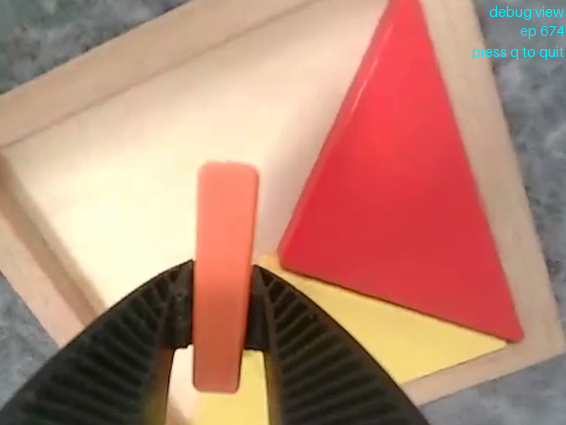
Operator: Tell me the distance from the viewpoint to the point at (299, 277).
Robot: 14.2 cm.
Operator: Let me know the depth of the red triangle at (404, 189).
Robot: 13.2 cm.
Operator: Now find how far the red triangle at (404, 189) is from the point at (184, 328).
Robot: 6.1 cm.
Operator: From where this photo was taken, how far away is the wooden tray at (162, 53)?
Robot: 11.9 cm.
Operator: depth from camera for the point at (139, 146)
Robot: 12.8 cm.
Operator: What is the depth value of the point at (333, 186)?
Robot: 13.1 cm.
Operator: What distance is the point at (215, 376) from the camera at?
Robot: 11.7 cm.
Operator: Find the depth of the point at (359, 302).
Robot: 14.4 cm.
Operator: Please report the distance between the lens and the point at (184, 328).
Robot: 11.0 cm.
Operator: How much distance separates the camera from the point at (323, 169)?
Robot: 12.9 cm.
